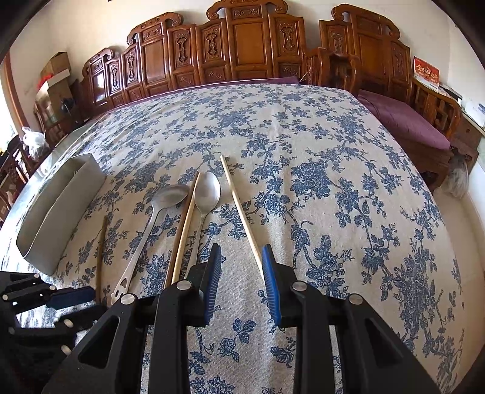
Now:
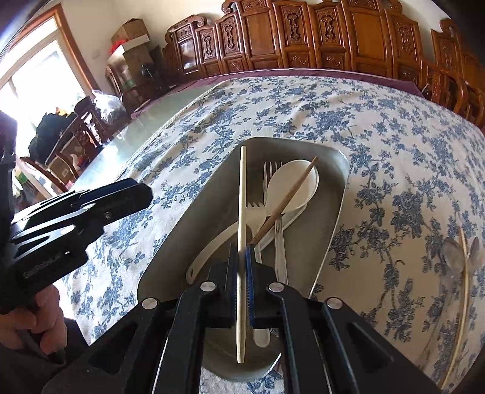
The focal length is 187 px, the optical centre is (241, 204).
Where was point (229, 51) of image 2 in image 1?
[130, 81]
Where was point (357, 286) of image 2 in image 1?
[90, 227]
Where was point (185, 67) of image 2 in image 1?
[97, 100]
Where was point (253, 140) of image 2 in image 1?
[69, 160]
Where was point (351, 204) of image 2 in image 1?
[107, 183]
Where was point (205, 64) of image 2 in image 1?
[112, 96]
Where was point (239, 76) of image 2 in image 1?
[134, 104]
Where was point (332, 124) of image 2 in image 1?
[136, 134]
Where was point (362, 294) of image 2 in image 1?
[90, 230]
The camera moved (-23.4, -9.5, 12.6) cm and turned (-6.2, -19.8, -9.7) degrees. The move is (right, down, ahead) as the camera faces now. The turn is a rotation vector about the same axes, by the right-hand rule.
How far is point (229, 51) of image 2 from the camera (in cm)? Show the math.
Same point in image 1: (130, 81)
Lens distortion: too large to triangulate
Depth ~ 103.6 cm
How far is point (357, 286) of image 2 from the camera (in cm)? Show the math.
Same point in image 1: (90, 227)
Lens distortion: too large to triangulate
Depth ~ 12.9 cm
